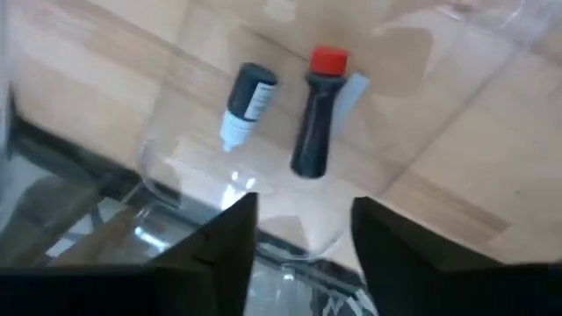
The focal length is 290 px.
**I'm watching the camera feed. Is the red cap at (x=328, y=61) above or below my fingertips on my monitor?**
above

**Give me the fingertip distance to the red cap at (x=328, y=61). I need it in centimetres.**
6.4 centimetres

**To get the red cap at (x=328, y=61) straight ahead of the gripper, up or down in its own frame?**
up

